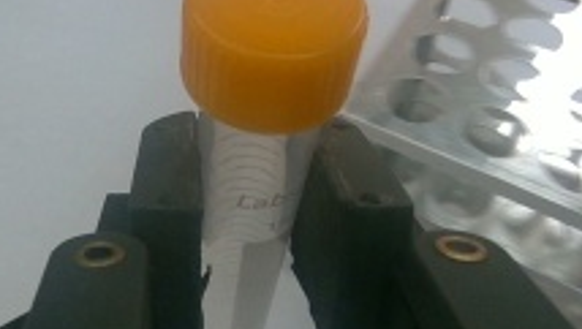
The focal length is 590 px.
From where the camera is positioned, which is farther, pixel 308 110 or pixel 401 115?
pixel 401 115

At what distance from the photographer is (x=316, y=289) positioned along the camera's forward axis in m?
0.088

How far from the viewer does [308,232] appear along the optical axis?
9.1 cm

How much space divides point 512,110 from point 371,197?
4.48 inches

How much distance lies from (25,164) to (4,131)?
0.024 meters

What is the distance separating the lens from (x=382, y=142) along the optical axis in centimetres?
17.5

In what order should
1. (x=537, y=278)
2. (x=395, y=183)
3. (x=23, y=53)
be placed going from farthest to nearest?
(x=23, y=53)
(x=537, y=278)
(x=395, y=183)

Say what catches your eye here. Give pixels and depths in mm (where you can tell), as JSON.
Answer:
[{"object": "clear centrifuge tube", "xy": [254, 210]}, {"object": "steel tube rack", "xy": [580, 115], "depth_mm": 180}, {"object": "orange screw cap", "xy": [276, 36], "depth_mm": 58}]

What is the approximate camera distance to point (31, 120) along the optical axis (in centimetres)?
25.8

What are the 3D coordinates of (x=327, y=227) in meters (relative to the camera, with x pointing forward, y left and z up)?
(0.083, -0.005, -0.009)

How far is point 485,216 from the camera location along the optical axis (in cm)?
17.8

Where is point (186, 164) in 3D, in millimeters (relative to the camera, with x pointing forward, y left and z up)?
(85, 15, 0)

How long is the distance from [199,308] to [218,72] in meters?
0.036

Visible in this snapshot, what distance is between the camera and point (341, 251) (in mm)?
79

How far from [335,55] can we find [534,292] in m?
0.036

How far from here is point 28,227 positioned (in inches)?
8.81

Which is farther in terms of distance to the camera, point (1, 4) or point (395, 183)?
point (1, 4)

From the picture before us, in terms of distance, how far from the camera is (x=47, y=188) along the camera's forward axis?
0.236m
